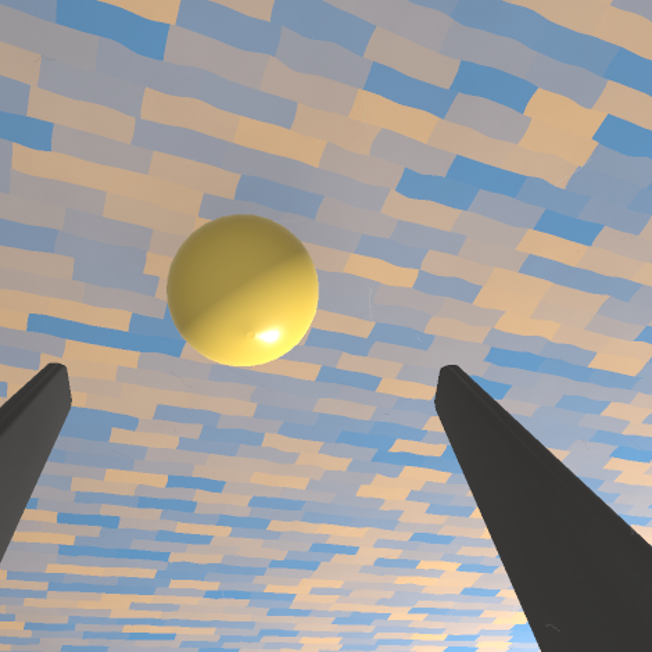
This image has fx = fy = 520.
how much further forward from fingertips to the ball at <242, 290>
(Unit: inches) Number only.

2.4

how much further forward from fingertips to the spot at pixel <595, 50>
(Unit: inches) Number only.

5.0

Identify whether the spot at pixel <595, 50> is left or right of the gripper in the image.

right

